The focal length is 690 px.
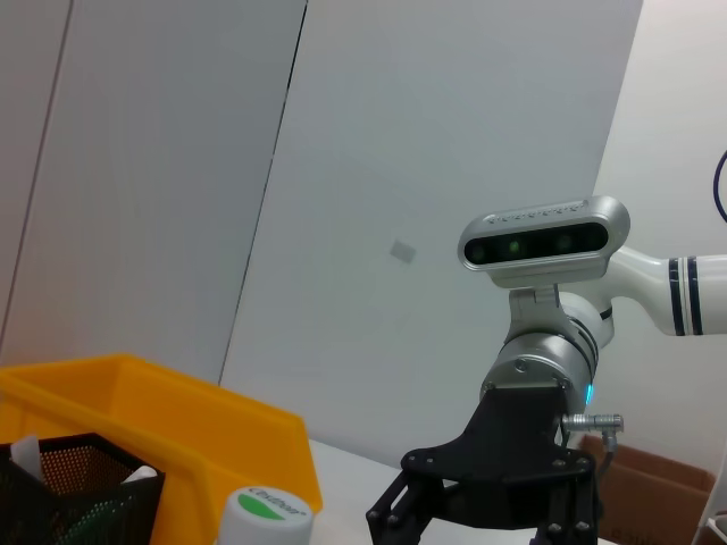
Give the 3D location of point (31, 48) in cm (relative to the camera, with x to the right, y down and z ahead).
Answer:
(-22.2, -15.6, 47.7)

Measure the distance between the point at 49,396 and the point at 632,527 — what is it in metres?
1.875

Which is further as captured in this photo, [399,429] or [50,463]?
[399,429]

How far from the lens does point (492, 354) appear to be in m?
0.854

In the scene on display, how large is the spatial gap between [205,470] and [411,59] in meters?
0.607

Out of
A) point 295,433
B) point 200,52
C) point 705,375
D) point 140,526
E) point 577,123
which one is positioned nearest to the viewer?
point 140,526

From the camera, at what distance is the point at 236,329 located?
913mm

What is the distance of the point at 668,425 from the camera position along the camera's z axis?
6.368 ft

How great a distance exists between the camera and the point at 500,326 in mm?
852

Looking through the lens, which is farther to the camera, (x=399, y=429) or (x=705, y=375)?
(x=705, y=375)

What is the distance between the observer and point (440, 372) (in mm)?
868

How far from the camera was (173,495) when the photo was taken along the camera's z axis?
0.439 metres

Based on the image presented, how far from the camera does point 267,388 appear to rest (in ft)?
2.985

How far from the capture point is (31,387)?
477 millimetres

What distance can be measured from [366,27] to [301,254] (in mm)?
297

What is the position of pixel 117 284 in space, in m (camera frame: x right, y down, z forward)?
(-0.220, 0.008, 0.641)

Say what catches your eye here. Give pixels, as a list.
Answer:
- trash can (147, 421)

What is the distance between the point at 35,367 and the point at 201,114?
1.007 feet
